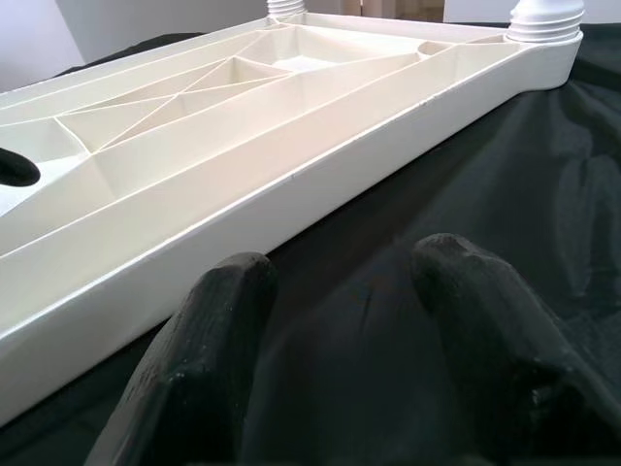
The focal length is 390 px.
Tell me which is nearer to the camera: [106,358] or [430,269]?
[430,269]

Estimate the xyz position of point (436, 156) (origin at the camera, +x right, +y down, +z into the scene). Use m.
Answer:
(0.068, -0.039, 0.215)

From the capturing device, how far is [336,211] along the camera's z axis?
0.183 meters

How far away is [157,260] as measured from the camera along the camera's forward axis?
12.2cm

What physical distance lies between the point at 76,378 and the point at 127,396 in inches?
3.51

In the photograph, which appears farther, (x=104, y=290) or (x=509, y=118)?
(x=509, y=118)

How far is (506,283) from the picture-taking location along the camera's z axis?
6.9cm

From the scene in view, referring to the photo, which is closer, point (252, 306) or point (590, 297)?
point (252, 306)

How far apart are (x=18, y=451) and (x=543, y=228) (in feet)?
0.641

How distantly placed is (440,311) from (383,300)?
5.9cm

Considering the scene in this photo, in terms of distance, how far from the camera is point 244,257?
0.288 ft

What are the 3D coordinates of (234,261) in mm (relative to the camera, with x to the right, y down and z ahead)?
(-17, 7, 85)

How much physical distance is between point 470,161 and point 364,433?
0.507 ft

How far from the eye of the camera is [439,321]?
0.086 m

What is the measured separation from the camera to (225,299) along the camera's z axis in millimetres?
71

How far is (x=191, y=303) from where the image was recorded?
70 millimetres

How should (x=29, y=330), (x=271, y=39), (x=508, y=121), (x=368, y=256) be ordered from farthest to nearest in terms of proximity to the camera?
1. (x=271, y=39)
2. (x=508, y=121)
3. (x=368, y=256)
4. (x=29, y=330)

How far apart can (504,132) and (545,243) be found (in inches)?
4.10

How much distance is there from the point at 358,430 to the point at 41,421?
0.311 feet

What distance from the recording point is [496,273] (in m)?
0.071

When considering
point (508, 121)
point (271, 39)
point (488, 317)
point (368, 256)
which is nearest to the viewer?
point (488, 317)

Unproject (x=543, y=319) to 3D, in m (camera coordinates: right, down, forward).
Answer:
(0.037, 0.015, 0.062)

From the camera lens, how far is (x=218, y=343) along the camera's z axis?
0.063 metres
